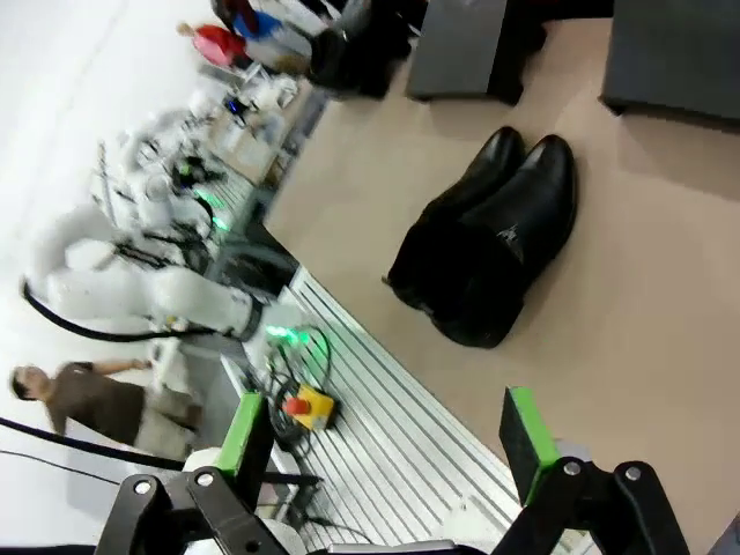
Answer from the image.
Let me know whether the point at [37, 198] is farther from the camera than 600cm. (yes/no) no
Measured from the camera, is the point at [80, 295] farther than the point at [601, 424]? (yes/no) yes
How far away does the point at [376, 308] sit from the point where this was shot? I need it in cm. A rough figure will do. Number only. 65
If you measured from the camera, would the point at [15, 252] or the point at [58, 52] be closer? point at [58, 52]
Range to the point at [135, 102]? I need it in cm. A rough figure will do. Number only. 373
